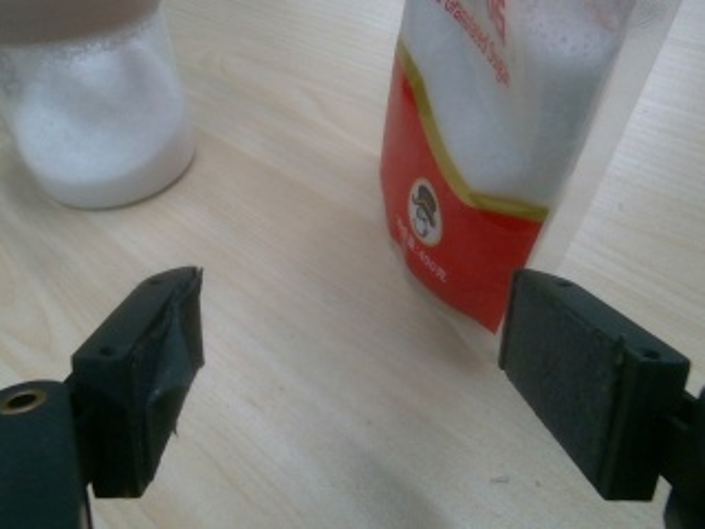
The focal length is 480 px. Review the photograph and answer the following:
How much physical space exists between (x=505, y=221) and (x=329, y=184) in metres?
0.112

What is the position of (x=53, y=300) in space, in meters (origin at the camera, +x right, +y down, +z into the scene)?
(-0.116, 0.014, 0.175)

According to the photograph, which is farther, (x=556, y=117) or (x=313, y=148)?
(x=313, y=148)

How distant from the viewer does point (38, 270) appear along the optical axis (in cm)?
18.5

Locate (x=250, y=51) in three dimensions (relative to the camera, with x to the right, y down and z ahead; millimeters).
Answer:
(-70, -145, 321)

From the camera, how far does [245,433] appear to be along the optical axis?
145mm

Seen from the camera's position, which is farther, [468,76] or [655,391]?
[468,76]

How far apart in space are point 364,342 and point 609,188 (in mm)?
145

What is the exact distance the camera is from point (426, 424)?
150mm

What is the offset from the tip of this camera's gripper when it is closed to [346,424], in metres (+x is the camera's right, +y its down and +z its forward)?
(0.000, 0.043, 0.036)

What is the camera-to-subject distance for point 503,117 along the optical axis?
0.122 meters

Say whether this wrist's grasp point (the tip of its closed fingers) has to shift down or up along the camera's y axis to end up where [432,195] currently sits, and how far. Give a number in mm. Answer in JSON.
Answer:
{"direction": "up", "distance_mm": 28}

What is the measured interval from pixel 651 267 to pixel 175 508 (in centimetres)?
19.3

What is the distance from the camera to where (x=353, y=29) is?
1.137 feet

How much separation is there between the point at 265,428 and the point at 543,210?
0.100 meters

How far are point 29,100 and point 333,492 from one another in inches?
6.88

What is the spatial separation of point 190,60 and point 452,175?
24.4cm

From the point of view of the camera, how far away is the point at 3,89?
167 mm

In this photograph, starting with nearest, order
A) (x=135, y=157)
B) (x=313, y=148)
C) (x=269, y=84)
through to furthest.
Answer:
(x=135, y=157) < (x=313, y=148) < (x=269, y=84)

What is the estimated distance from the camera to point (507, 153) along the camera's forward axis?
12.2 centimetres

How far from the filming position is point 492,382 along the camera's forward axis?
0.162 metres

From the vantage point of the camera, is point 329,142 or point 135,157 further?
point 329,142

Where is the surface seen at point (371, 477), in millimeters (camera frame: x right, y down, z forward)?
(5, 61, 138)

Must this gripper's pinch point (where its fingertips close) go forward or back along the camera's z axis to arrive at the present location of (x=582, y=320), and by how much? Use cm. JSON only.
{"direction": "back", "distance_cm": 3.3}

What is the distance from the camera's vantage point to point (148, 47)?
17.8 centimetres

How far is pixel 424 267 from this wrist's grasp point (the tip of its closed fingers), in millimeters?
65

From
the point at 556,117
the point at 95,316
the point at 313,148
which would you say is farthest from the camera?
the point at 313,148
